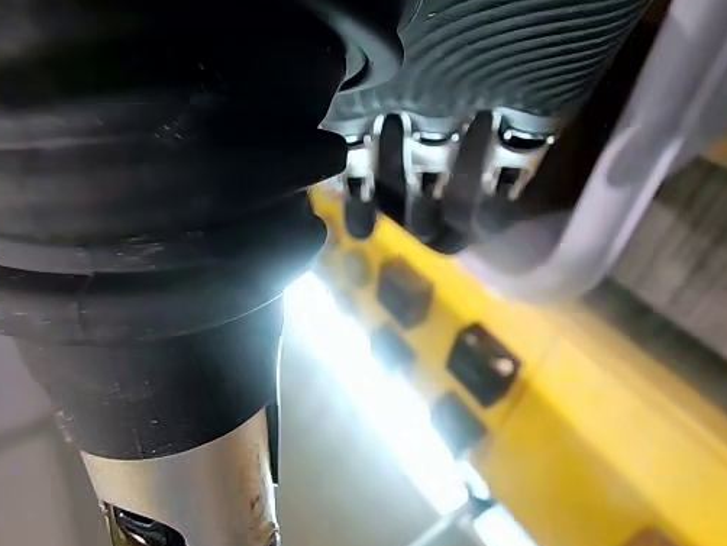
### Does the surface at (106, 151) or the surface at (230, 484) sit farther from the camera?
the surface at (230, 484)

### is the surface at (48, 286) nearer to camera compared to the surface at (194, 471)
yes

### Depth estimate for the surface at (177, 487), please. No need to be exact.
8 cm

